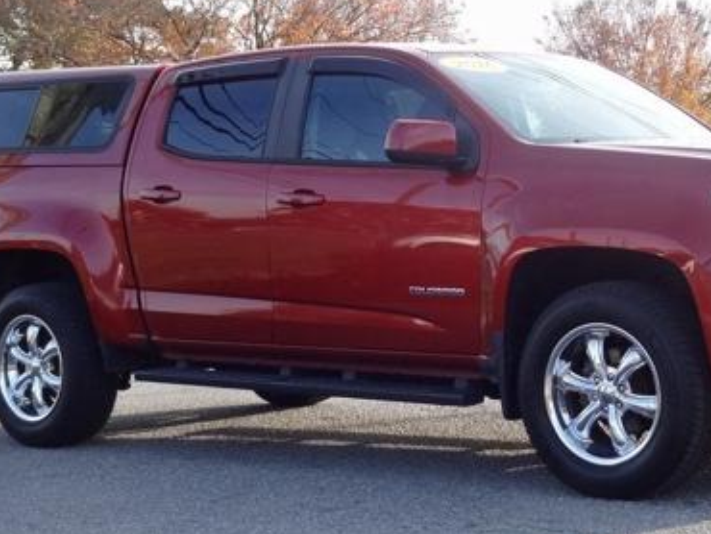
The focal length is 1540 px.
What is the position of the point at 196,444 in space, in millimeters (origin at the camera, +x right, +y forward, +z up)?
(-873, 8628, -979)

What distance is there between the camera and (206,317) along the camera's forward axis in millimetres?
7908

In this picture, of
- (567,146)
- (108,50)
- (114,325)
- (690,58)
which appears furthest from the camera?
(690,58)

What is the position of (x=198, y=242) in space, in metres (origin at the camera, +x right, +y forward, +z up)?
(-0.79, 7.86, 0.12)

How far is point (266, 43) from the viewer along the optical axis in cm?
3246

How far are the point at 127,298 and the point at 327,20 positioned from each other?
80.7 feet

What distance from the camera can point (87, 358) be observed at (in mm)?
8526

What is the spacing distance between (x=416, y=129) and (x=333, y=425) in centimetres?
277

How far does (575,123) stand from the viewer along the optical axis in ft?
23.6

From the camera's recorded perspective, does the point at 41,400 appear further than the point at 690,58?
No

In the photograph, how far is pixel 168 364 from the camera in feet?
27.8

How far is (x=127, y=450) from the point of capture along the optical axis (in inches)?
336

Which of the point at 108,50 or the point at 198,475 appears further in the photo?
the point at 108,50

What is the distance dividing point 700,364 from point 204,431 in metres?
3.76

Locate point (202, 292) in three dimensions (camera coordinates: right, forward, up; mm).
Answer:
(-773, 7883, -130)

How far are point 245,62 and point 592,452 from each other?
2900 mm

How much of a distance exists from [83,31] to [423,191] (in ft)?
79.5

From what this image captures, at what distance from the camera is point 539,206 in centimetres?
655

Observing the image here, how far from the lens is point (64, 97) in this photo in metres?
8.90

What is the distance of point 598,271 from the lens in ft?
22.0

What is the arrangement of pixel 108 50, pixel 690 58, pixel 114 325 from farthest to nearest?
pixel 690 58 > pixel 108 50 > pixel 114 325

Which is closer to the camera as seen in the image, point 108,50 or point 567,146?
point 567,146

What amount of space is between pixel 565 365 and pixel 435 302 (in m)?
0.70
